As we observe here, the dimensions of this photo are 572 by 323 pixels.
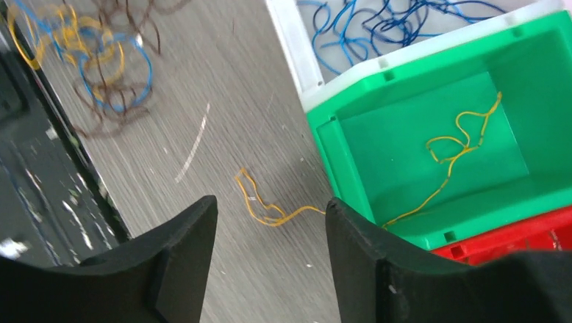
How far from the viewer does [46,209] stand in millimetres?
293

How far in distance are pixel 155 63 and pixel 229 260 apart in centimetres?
20.0

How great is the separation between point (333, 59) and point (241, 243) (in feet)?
0.614

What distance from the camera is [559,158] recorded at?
0.240 meters

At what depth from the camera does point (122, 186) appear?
29.4 cm

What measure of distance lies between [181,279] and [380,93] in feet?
0.625

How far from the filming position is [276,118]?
11.61 inches

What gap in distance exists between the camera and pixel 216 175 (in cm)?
29.2

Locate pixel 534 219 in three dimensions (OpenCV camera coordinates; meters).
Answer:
(0.159, 0.037, 0.206)

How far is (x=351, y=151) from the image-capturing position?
0.285 meters

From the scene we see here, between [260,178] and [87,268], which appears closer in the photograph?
[87,268]

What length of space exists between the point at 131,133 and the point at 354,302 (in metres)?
0.273

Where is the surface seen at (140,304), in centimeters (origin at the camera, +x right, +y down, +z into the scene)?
(-3.0, 3.0, 6.4)

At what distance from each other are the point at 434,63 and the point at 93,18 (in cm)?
31.5

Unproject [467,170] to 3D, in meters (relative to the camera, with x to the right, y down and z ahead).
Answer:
(0.159, 0.008, 0.282)

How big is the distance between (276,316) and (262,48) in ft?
0.806

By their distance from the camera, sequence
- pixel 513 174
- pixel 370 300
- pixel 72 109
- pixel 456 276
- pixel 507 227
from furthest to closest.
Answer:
1. pixel 72 109
2. pixel 513 174
3. pixel 507 227
4. pixel 370 300
5. pixel 456 276

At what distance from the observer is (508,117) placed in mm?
281

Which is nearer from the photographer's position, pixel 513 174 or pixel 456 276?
pixel 456 276

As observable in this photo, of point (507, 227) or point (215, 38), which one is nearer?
point (507, 227)

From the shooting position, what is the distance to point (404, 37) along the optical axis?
289 mm

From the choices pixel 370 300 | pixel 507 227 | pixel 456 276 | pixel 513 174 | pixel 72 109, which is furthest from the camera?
pixel 72 109

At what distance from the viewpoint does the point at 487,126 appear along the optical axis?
0.284 metres
